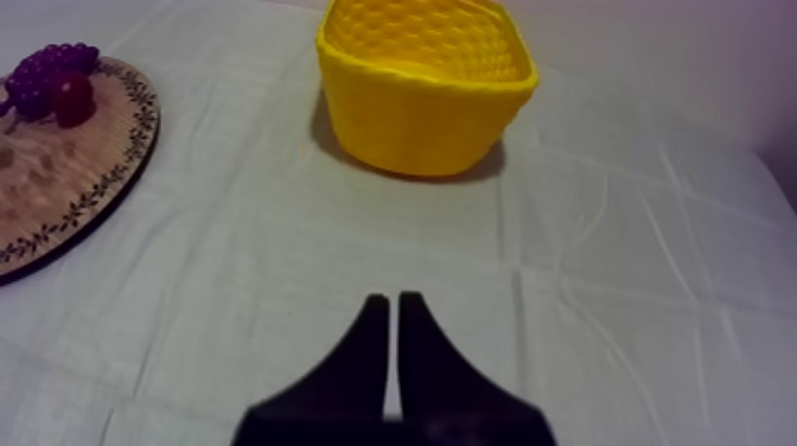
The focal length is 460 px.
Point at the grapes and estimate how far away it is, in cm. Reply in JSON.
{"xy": [49, 67], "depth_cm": 32.5}
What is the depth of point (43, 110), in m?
0.331
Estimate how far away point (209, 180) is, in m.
0.342
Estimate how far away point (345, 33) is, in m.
0.435
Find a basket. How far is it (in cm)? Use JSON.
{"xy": [421, 106], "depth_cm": 32.5}
